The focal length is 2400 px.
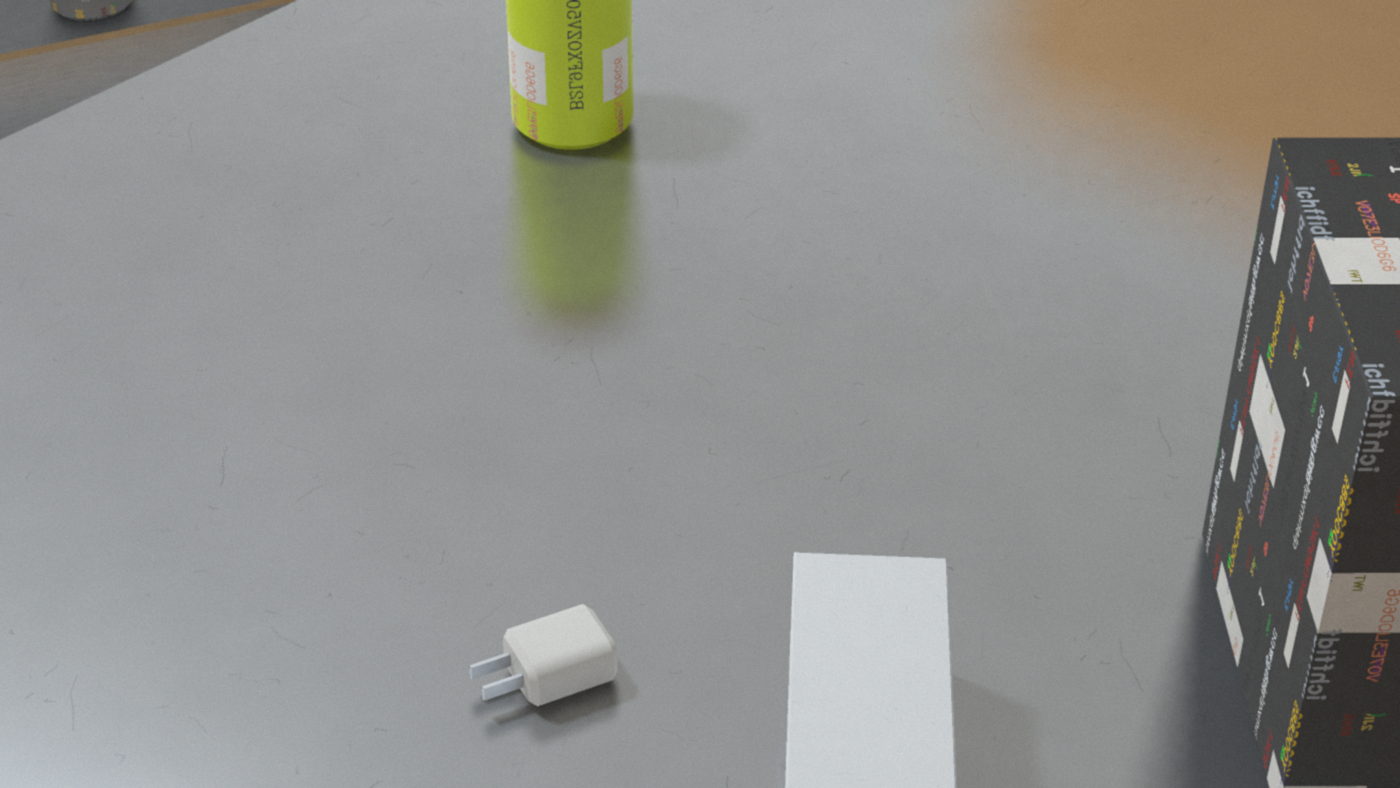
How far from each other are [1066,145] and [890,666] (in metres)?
0.468

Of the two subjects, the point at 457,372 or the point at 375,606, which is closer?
the point at 375,606

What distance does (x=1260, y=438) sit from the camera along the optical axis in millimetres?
912

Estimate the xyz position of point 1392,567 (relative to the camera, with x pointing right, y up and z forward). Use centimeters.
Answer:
(23.5, -5.9, 81.3)

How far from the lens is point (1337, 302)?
809mm

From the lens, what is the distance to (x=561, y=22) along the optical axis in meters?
1.197

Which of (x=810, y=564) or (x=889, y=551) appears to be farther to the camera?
(x=889, y=551)

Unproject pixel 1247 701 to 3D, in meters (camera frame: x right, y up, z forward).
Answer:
(0.213, -0.120, 0.933)

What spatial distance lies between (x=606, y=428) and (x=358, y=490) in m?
0.114

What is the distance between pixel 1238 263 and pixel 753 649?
0.363 meters

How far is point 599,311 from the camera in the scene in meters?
1.137

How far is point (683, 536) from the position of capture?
3.315ft

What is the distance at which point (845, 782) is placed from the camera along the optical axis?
822 millimetres

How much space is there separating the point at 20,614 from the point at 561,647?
8.89 inches

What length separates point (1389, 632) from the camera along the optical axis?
832mm

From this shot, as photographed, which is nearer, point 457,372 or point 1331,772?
point 1331,772

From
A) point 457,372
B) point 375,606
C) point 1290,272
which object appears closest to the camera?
point 1290,272

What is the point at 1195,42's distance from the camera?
134.2 cm

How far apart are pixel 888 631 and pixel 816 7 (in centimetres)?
57.9

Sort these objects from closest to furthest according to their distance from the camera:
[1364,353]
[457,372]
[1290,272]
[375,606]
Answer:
1. [1364,353]
2. [1290,272]
3. [375,606]
4. [457,372]

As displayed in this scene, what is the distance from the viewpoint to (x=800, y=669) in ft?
2.839

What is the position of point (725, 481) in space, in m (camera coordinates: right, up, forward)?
(0.011, -0.038, 1.039)

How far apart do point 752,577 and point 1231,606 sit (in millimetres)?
194
